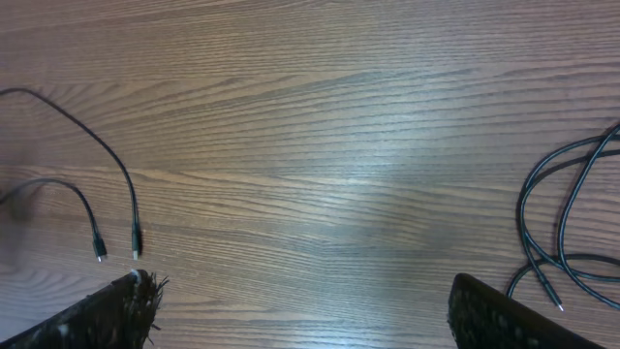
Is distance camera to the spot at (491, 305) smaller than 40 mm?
No
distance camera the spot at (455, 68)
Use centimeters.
32.5 cm
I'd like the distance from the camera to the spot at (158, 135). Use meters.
0.422 m
